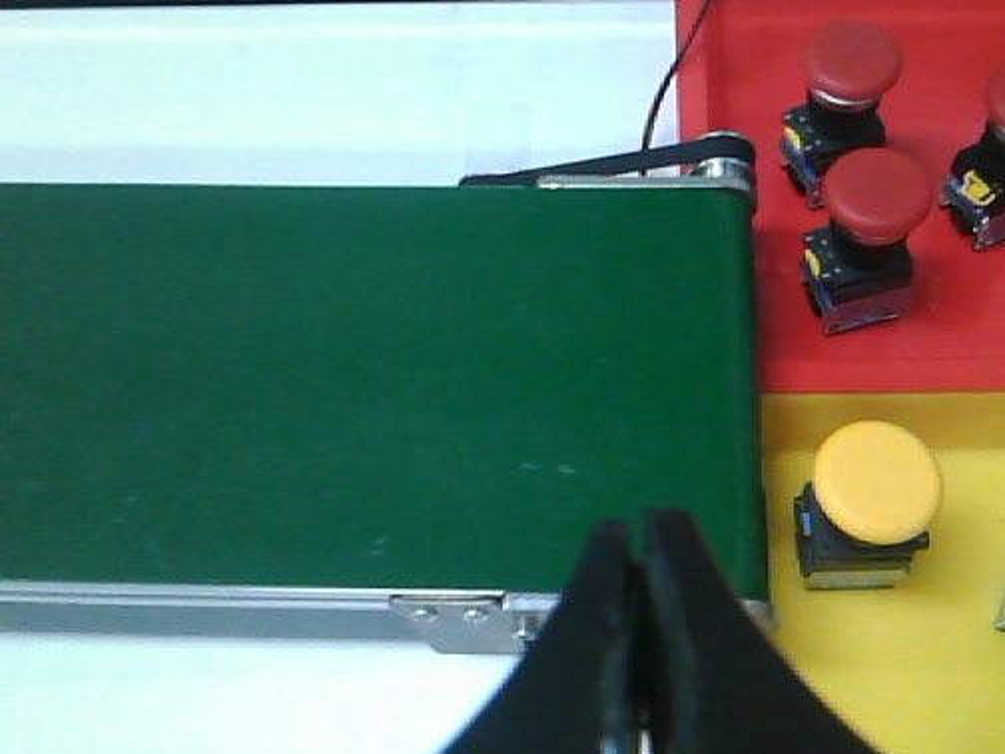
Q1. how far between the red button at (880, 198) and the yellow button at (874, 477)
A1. Measured in 3D, the distance from the red button at (880, 198) to the yellow button at (874, 477) is 0.102 metres.

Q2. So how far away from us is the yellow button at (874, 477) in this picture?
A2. From the look of it, the yellow button at (874, 477) is 0.290 metres from the camera.

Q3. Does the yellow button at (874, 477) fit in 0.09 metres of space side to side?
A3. yes

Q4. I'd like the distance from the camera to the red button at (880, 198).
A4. Measured from the camera, the red button at (880, 198) is 0.339 metres away.

